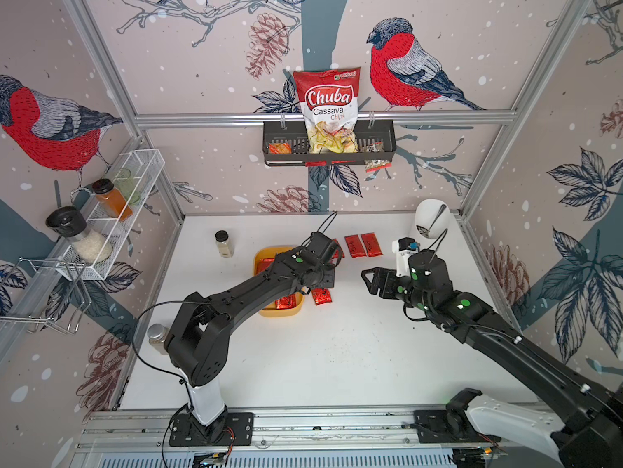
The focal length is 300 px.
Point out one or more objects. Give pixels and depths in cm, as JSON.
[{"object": "black lid rice jar", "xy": [94, 249], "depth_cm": 66.2}, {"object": "orange spice bottle", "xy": [113, 203], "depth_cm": 73.1}, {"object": "metal spoon", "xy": [425, 232], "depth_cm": 110.0}, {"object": "black cap spice jar", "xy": [225, 246], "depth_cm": 104.2}, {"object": "green item on shelf", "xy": [126, 184], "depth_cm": 76.8}]
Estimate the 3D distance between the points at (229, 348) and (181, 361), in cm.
7.5
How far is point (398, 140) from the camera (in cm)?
105.0
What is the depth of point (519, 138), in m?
0.968
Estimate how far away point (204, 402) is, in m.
0.560
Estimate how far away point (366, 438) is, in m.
0.735
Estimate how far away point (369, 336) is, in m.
0.902
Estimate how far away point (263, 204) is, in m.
1.245
